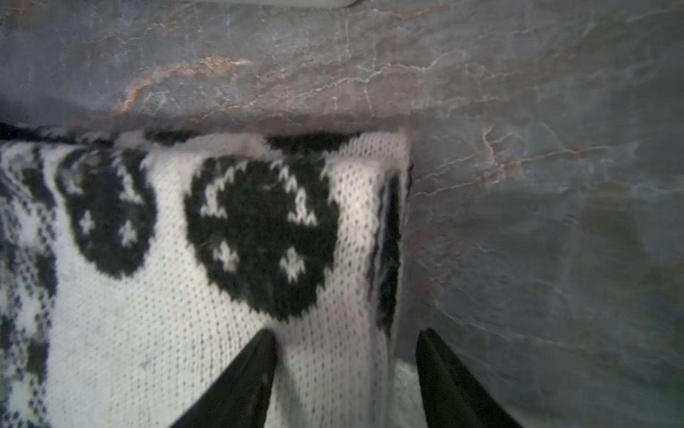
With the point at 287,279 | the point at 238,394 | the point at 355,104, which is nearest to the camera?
the point at 238,394

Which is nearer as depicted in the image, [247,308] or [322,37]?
[247,308]

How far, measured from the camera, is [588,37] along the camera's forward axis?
8.9cm

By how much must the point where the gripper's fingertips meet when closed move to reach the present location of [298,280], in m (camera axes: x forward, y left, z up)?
(-0.010, 0.016, 0.028)

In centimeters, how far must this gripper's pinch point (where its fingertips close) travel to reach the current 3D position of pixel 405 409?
4.9

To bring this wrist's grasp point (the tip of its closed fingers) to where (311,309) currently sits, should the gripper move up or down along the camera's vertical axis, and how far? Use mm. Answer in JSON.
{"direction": "up", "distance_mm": 19}

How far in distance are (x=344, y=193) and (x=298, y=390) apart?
0.067m

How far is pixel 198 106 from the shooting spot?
143 millimetres

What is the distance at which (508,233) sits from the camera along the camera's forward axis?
3.86 inches

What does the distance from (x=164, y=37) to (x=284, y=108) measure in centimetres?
9.9

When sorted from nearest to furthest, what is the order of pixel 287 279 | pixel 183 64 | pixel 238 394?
pixel 238 394
pixel 287 279
pixel 183 64

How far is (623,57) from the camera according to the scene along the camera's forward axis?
8.6cm

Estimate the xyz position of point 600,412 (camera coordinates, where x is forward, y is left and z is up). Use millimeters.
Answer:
(91, -99, -71)

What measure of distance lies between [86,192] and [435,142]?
152 millimetres

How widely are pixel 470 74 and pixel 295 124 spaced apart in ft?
0.270

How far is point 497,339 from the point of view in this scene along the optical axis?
0.329ft

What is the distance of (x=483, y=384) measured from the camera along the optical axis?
10.2cm

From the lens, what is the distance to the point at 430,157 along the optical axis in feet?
0.348

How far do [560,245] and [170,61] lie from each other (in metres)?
0.223

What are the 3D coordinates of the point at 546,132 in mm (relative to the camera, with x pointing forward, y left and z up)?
(93, -80, 28)

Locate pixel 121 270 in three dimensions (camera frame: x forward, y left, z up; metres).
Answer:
(0.102, 0.094, -0.024)

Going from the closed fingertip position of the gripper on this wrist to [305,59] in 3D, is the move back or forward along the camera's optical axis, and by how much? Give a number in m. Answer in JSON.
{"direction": "forward", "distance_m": 0.027}

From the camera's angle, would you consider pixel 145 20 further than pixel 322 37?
Yes

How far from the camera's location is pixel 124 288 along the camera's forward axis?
10.3cm

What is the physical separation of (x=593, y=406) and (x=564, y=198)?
7.5 cm

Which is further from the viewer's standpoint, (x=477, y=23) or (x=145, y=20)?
(x=145, y=20)

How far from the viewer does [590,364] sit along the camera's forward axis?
9.1cm
